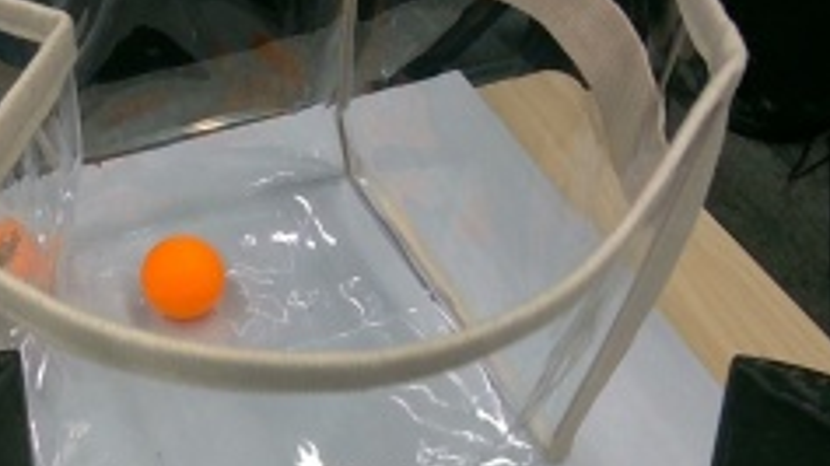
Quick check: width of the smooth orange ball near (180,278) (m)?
0.040 m.

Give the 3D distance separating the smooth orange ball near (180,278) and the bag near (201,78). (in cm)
10.0 cm.

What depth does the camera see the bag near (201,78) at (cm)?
37.4 cm.

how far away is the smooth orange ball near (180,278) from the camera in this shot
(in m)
0.363 m.

